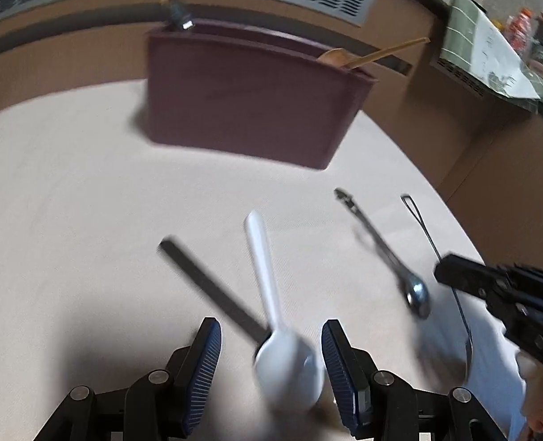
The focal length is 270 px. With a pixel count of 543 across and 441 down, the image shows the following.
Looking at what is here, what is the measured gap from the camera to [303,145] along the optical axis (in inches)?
9.60

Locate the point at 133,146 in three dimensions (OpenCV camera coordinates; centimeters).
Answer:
(-12.5, -7.1, 22.3)

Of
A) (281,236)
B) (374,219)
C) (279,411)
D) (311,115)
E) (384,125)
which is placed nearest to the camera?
(279,411)

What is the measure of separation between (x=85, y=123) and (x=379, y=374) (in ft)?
1.06

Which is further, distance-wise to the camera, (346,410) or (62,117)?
(62,117)

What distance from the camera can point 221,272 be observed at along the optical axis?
6.41 inches

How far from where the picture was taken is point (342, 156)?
300mm

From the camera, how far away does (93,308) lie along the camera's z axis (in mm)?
124

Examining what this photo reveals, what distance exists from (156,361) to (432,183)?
91.7 centimetres

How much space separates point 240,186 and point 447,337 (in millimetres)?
210

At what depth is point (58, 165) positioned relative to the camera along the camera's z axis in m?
0.18

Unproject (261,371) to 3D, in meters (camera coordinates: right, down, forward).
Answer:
(-0.005, 0.078, 0.126)

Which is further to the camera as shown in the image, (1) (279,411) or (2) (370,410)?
(1) (279,411)

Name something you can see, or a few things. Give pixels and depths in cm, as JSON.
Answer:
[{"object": "holder", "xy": [250, 103], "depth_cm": 20.8}, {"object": "white plastic spoon", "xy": [263, 265], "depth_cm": 17.4}, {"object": "table", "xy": [46, 219], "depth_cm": 15.0}]

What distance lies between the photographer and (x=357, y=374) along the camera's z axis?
0.239 ft

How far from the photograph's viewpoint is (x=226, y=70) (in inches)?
7.25

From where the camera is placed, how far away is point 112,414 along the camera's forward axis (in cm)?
5.5

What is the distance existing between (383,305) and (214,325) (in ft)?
0.42
